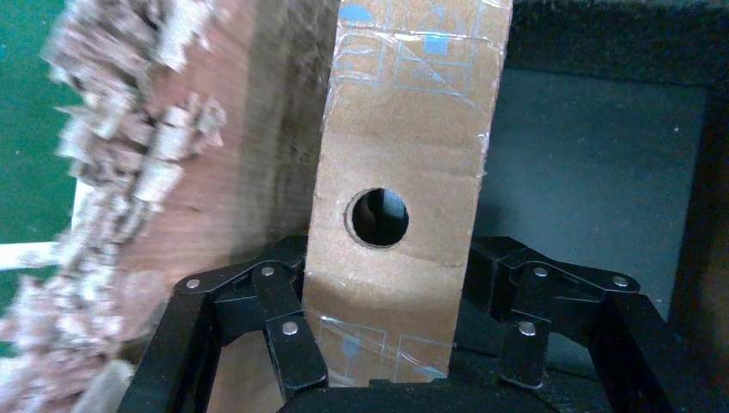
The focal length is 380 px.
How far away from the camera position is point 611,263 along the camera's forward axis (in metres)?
0.268
